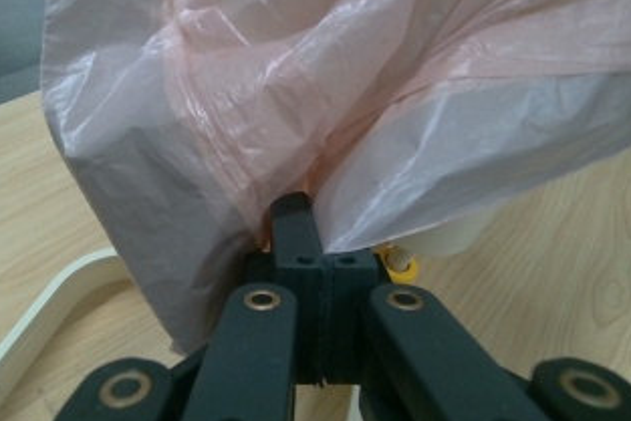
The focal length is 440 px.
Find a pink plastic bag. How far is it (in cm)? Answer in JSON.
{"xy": [402, 89], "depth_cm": 10.7}
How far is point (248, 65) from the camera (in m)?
0.110
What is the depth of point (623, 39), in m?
0.092
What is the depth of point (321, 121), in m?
0.112
